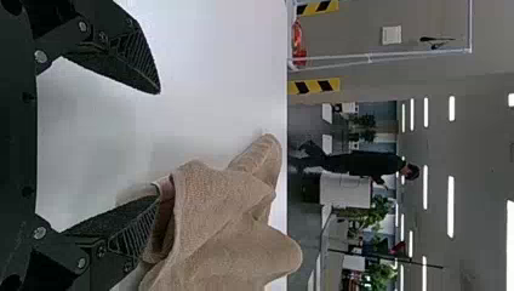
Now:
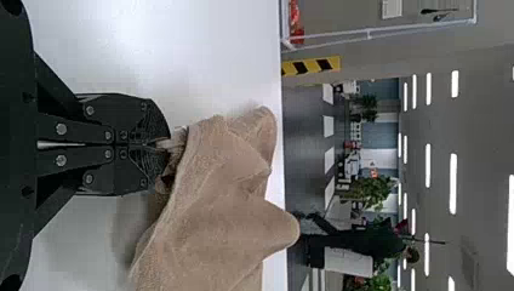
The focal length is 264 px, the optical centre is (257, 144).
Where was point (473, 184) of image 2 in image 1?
[471, 208]
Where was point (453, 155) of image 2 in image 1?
[451, 178]
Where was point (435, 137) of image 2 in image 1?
[433, 159]
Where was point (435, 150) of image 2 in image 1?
[433, 172]
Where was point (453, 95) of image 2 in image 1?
[451, 119]
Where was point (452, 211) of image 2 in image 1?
[450, 235]
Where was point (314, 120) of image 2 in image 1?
[314, 139]
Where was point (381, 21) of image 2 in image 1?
[381, 46]
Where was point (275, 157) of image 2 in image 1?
[280, 179]
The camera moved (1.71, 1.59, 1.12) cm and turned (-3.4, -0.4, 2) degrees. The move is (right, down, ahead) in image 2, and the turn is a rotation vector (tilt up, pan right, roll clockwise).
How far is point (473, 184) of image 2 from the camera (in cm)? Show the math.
In image 1: (471, 208)
Lens distortion: small
Corrected for the turn = (471, 208) rotated by (3.4, 0.4, -2) degrees = (473, 184)
Disparity in x = 473 − 473 = 0 px, too small to triangulate
Estimated depth ≈ 438.1 cm
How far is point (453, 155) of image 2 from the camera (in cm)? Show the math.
In image 1: (451, 178)
Lens distortion: small
Corrected for the turn = (451, 178) rotated by (3.4, 0.4, -2) degrees = (454, 156)
Disparity in x = 454 − 453 = 1 px, too small to triangulate
Estimated depth ≈ 520.0 cm
